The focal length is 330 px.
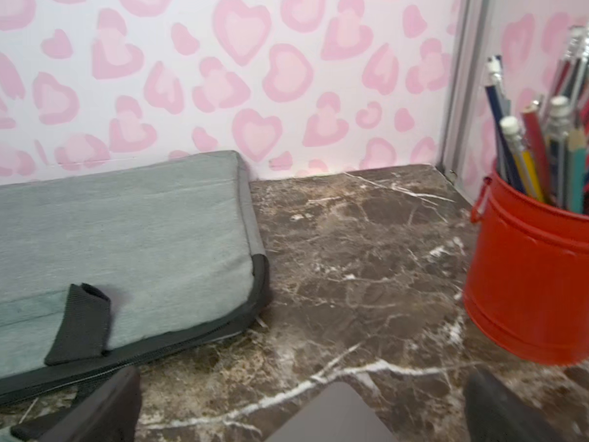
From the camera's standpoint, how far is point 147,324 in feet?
0.80

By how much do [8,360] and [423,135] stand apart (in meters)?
0.52

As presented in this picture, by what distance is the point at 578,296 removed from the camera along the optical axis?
199 millimetres

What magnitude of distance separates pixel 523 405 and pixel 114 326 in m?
0.25

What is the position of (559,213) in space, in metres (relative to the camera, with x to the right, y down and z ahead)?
(0.148, -0.004, 0.179)

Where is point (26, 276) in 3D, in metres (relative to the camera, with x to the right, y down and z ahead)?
(-0.248, 0.046, 0.312)

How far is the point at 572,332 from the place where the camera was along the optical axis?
0.22 meters

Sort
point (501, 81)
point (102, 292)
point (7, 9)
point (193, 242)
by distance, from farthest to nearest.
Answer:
point (7, 9), point (193, 242), point (102, 292), point (501, 81)

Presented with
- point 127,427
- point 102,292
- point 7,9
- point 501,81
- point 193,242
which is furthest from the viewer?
point 7,9

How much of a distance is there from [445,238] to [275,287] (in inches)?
7.32

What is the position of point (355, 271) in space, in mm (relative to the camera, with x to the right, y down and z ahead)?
(59, 44, 321)

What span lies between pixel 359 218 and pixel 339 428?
8.91 inches

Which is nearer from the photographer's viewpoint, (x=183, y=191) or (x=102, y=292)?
(x=102, y=292)

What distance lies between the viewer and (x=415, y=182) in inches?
17.44

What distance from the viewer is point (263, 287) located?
0.28m

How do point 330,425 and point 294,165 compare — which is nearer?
point 330,425

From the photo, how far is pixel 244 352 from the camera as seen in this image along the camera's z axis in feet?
0.86

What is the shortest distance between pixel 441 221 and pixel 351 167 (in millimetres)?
185

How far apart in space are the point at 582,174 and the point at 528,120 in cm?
3.6

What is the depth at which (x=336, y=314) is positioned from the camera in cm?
28.2

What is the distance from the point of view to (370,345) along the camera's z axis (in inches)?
10.09

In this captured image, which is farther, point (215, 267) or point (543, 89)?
point (543, 89)

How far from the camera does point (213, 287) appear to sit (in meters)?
0.27
